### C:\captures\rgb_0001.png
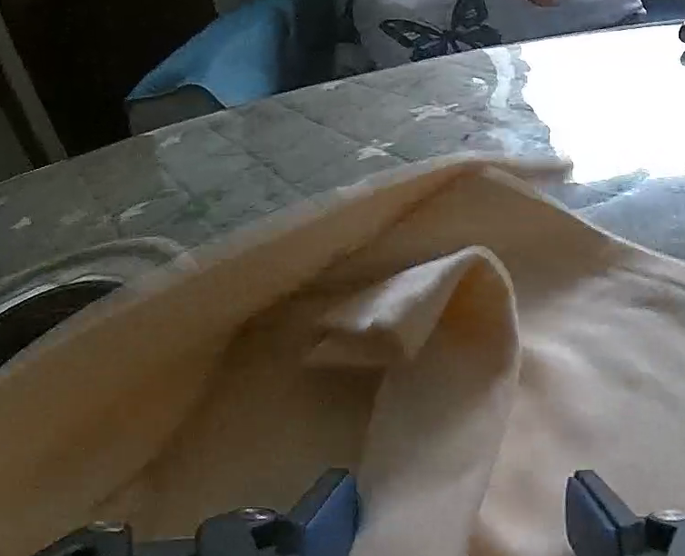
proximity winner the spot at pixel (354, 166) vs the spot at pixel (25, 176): The spot at pixel (354, 166)
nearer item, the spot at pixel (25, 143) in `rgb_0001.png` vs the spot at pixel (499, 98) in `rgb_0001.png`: The spot at pixel (499, 98) in `rgb_0001.png`
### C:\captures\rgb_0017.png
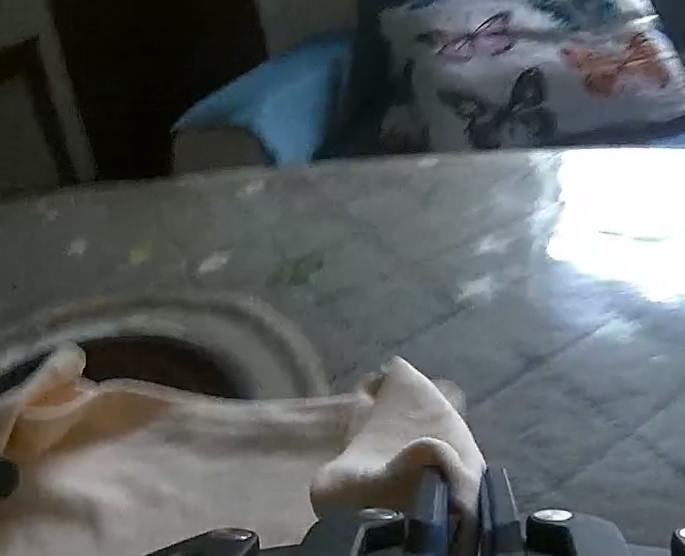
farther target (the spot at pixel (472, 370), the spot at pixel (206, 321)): The spot at pixel (206, 321)
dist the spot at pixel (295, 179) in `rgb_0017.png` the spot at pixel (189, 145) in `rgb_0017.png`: 33.9 in
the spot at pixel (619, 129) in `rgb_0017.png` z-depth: 51.2 in
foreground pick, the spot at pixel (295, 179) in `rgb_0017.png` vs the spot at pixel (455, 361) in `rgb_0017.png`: The spot at pixel (455, 361) in `rgb_0017.png`
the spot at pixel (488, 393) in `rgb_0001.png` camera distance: 6.6 in
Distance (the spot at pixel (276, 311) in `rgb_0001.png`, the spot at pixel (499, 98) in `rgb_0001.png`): 9.5 in
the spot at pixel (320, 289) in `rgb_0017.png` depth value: 14.6 in
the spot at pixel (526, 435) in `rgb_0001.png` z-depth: 7.6 in
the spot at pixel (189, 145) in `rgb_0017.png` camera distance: 51.9 in
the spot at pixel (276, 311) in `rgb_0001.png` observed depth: 8.7 in
